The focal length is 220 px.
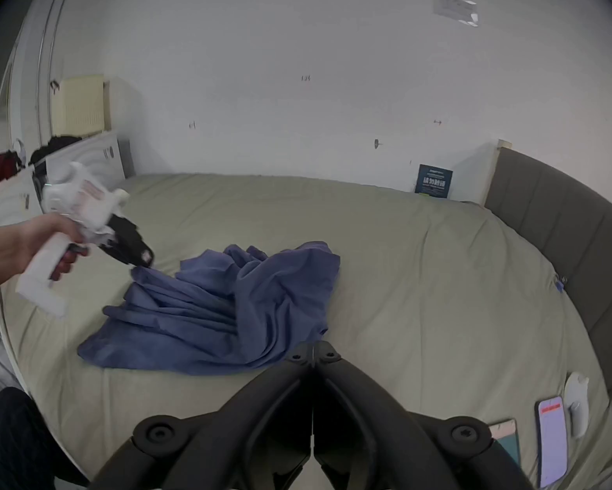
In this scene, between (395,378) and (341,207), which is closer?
(395,378)

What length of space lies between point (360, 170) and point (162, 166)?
1223 millimetres

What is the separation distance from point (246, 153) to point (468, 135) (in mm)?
1096

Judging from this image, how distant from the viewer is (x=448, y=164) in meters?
0.87

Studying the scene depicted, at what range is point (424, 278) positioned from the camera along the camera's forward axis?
41.3 centimetres

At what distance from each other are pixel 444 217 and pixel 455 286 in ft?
1.18

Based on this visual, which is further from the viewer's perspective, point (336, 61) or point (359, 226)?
point (336, 61)

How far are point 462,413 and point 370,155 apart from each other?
3.271 ft

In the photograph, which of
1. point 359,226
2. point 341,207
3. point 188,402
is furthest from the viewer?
point 341,207

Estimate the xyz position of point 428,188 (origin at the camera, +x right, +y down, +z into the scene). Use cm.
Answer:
(59.7, -27.7, 95.7)

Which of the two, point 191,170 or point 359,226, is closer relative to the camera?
point 359,226

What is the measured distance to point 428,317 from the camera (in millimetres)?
333

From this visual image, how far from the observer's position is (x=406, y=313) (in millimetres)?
344

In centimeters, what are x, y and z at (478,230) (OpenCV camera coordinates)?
(56.0, -5.0, 58.0)

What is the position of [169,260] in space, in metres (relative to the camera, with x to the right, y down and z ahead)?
(-0.312, 0.033, 0.449)

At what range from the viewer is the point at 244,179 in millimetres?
955

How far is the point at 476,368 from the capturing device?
0.795 ft

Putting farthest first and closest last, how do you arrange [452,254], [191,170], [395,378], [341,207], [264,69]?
1. [191,170]
2. [264,69]
3. [341,207]
4. [452,254]
5. [395,378]

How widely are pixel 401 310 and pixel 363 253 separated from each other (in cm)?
17.2

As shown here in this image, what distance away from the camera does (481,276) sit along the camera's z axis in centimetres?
40.4

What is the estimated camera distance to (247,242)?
51.3 cm

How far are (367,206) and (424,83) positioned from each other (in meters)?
0.65

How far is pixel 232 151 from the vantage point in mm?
1068
